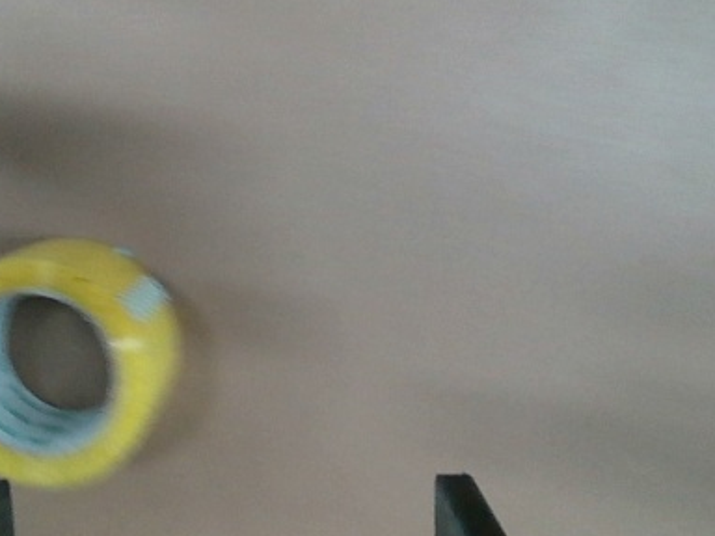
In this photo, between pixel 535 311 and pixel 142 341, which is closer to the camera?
pixel 142 341

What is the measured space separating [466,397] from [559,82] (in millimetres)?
156

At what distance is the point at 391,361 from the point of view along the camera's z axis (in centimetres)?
36.2

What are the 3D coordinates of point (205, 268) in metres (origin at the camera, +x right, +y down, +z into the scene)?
(-0.075, 0.000, 0.351)

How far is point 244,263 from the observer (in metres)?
0.35

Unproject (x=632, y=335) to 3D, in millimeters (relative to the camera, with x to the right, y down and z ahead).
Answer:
(129, 32, 361)

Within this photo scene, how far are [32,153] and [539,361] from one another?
0.880 feet

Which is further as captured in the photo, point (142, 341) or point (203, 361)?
point (203, 361)

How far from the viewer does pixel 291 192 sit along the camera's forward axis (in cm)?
34.4

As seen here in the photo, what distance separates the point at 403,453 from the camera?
0.37 m

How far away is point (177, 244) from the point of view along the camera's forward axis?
13.72 inches

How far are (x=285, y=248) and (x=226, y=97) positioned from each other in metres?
0.08

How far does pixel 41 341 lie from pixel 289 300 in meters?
0.13

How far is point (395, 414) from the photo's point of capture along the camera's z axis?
368 millimetres

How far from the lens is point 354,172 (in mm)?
342

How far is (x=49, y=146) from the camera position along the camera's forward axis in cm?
33.8

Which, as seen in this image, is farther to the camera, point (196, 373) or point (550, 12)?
point (196, 373)

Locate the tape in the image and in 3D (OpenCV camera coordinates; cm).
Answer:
(51, 360), at (-15.8, 4.8, 36.0)
